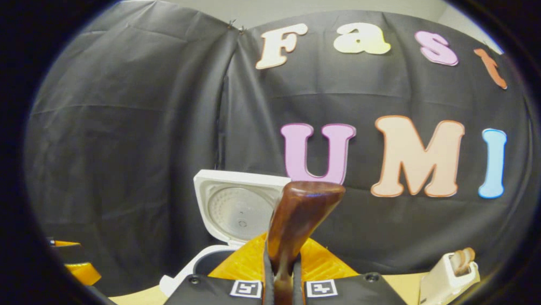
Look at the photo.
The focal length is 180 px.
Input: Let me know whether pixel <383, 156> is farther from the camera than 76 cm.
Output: nope
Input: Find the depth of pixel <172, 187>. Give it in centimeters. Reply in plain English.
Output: The estimated depth of pixel <172, 187> from the camera is 77.0 cm.
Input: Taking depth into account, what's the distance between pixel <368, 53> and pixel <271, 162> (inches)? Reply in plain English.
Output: As the crow flies, pixel <368, 53> to pixel <271, 162> is 26.5 in.
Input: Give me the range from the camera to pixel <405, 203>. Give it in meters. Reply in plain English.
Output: Measured from the camera, pixel <405, 203> is 0.433 m away.
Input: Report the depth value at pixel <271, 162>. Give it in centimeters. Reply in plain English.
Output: Along the camera's viewing axis, pixel <271, 162> is 73.5 cm out.
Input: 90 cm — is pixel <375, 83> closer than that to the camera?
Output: yep
